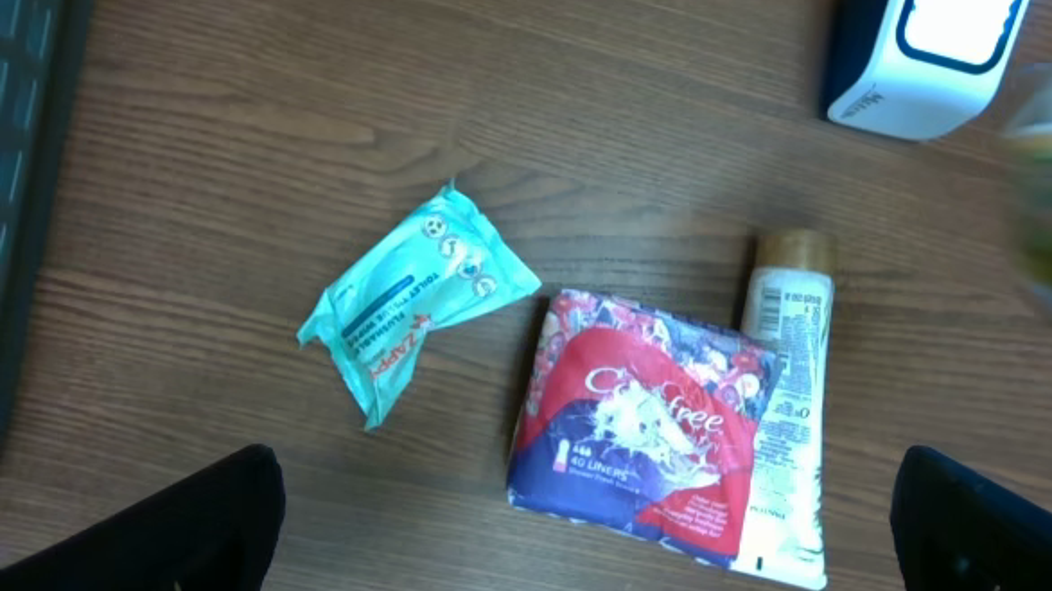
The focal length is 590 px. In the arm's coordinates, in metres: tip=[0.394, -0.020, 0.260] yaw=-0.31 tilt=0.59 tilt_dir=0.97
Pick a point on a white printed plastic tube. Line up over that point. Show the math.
White printed plastic tube: at (792, 282)
Going straight down, the gripper lands at: (492, 373)
Gap right in the image ≈ 0.170 m
Gap up in the image ≈ 0.054 m
Image right, in the arm's axes = (cos(yaw), sin(yaw)) = (cos(-0.31), sin(-0.31)) = (0.952, -0.305)
Image up, in the arm's axes = (-sin(yaw), cos(yaw)) = (0.305, 0.952)
Move = gap right * image right + gap up * image up = 0.170 * (0.952, -0.305) + 0.054 * (0.305, 0.952) = (0.178, 0.000) m
New position = tip + move = (0.394, -0.020) + (0.178, 0.000) = (0.572, -0.020) m
Distance to move = sqrt(0.178^2 + 0.000^2) = 0.178 m
Lined up to begin with (within 0.02 m)? 0.178 >= 0.02, so no
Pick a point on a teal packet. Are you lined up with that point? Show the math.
Teal packet: at (440, 273)
Going straight down, the gripper lands at: (492, 373)
Gap right in the image ≈ -0.032 m
Gap up in the image ≈ 0.057 m
Image right, in the arm's axes = (cos(yaw), sin(yaw)) = (cos(-0.31), sin(-0.31)) = (0.952, -0.305)
Image up, in the arm's axes = (-sin(yaw), cos(yaw)) = (0.305, 0.952)
Move = gap right * image right + gap up * image up = -0.032 * (0.952, -0.305) + 0.057 * (0.305, 0.952) = (-0.013, 0.064) m
New position = tip + move = (0.394, -0.020) + (-0.013, 0.064) = (0.381, 0.044) m
Distance to move = sqrt((-0.013)^2 + 0.064^2) = 0.065 m
Lined up (within 0.02 m)? 0.065 >= 0.02, so no
